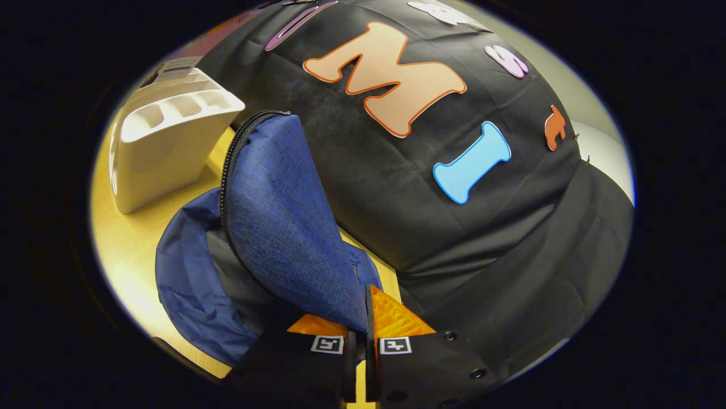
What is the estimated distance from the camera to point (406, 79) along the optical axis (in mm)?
363

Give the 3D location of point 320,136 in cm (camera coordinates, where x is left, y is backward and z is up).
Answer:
(12.3, -47.4, 23.6)

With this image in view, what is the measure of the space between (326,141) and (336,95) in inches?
6.20

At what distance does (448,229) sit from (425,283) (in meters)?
0.296

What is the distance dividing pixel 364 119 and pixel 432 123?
7.49 inches

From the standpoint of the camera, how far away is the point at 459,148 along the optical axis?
0.463 m

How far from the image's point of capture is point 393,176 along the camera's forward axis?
0.516 meters

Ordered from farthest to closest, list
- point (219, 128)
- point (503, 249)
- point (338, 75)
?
1. point (503, 249)
2. point (338, 75)
3. point (219, 128)

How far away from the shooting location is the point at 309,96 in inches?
16.30

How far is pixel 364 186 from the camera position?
536mm

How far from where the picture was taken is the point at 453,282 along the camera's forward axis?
2.217 ft

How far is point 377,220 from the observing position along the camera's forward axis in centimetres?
58.5

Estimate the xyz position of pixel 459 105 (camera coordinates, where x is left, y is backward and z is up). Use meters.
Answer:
(-0.279, -0.397, 0.342)

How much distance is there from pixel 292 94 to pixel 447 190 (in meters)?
0.582

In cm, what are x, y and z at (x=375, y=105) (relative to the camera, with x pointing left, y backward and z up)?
(-3.2, -41.8, 31.8)

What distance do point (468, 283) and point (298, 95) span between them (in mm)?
1037

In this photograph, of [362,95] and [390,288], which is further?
[390,288]

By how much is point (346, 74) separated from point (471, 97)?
37.1 centimetres

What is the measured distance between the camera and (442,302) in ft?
2.284

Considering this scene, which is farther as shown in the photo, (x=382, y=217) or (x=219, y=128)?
(x=382, y=217)

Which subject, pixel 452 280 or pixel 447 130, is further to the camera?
pixel 452 280

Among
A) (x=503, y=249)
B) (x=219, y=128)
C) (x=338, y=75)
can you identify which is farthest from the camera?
(x=503, y=249)

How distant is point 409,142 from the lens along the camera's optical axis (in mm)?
467
